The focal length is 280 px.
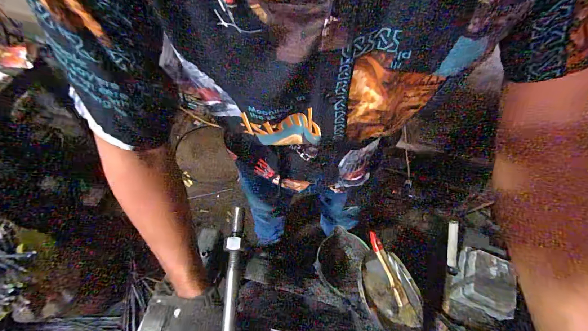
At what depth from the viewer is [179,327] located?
1.662ft

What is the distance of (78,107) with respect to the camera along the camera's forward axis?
286 mm

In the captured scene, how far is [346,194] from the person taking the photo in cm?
61.1

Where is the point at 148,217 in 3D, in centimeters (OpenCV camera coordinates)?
(-19.1, 6.8, 36.6)

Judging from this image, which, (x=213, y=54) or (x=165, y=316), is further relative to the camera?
(x=165, y=316)

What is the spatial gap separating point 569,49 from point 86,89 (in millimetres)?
401

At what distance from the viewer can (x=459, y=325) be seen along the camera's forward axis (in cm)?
61.5

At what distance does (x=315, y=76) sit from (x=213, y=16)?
0.096 metres

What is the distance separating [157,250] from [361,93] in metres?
0.327

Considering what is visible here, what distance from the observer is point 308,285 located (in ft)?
2.034

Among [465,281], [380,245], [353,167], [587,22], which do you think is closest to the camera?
[587,22]

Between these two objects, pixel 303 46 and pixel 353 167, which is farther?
pixel 353 167

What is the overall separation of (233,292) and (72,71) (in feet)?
0.954

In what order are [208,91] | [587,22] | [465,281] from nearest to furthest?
[587,22] < [208,91] < [465,281]

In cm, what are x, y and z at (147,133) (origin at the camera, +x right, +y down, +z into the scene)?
(-15.5, -3.3, 29.6)

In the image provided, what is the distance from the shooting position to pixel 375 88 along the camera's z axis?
0.258 meters

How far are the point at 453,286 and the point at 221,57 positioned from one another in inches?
27.65

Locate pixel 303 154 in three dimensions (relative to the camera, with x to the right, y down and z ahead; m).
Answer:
(0.015, -0.016, 0.428)

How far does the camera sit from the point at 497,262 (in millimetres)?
629

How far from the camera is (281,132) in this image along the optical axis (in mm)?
347

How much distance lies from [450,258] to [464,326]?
142mm

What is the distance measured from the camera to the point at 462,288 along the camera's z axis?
24.79 inches

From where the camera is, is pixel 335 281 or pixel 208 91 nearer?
pixel 208 91
